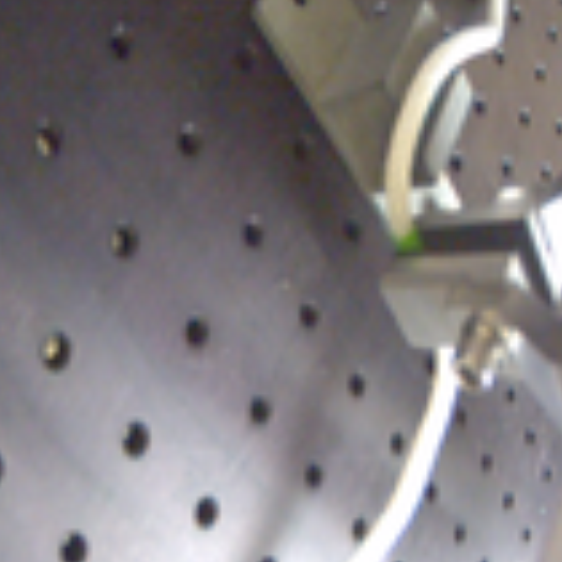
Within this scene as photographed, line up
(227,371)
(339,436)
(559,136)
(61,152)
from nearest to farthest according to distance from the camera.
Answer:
(61,152)
(227,371)
(339,436)
(559,136)

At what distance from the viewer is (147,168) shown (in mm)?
127

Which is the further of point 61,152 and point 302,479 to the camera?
point 302,479

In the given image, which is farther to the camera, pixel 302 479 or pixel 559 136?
pixel 559 136

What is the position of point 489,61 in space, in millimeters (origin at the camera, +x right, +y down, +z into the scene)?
(82, -65, 206)

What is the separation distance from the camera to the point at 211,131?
13.7 centimetres

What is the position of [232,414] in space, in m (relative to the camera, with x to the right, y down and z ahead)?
(-0.012, 0.025, 0.140)

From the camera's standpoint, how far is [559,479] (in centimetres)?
24.4

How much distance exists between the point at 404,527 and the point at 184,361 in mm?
92

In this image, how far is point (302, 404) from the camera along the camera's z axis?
15.3cm

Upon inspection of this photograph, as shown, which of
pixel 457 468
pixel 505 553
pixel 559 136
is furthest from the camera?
pixel 559 136

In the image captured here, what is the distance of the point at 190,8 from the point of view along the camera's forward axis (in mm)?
133

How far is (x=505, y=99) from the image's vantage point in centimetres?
21.2

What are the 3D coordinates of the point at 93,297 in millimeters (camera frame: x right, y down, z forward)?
(-41, 3, 120)

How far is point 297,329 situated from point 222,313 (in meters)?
0.023

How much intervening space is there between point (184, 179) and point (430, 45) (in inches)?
2.77

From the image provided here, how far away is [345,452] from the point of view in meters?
0.162

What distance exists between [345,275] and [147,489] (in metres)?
0.072

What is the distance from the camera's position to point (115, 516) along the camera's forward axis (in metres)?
0.122

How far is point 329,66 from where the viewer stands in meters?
0.154

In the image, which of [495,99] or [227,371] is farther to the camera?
[495,99]
